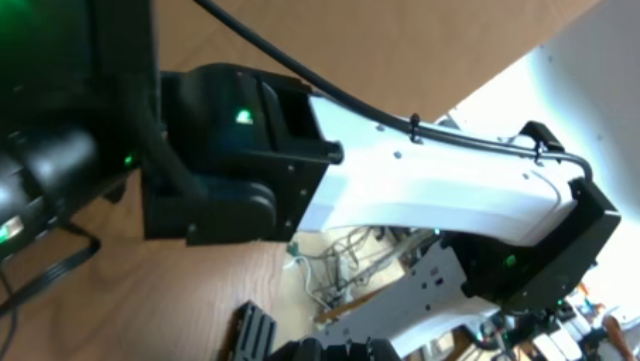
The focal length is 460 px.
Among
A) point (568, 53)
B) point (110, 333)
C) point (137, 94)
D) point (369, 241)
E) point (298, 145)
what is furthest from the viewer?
point (568, 53)

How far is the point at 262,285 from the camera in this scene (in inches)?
30.70

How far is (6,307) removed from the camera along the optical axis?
0.43m

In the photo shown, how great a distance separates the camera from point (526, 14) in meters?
0.79

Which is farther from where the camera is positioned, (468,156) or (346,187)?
(468,156)

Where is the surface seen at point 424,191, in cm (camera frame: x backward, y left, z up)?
(-26.0, -6.0, -0.7)

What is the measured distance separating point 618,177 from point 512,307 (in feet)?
13.69

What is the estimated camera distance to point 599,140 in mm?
3687

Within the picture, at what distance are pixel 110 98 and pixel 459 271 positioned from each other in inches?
11.20

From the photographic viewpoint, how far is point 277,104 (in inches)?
9.41

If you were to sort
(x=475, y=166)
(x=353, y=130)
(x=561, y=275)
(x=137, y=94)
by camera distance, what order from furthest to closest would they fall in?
(x=561, y=275), (x=475, y=166), (x=353, y=130), (x=137, y=94)

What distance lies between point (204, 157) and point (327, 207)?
0.233 ft

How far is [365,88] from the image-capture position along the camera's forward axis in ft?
2.84

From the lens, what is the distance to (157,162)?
0.19m

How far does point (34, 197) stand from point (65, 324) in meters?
0.35

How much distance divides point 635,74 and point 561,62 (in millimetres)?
596

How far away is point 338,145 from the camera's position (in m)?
0.23

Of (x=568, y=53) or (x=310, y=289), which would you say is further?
(x=568, y=53)

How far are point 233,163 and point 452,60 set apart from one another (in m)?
0.73

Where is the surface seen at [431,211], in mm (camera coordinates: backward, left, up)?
(-273, -67, -19)

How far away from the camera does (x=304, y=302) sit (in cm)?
265.9

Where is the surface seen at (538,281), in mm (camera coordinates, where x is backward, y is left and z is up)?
(-320, -158, -72)

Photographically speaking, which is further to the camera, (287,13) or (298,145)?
(287,13)
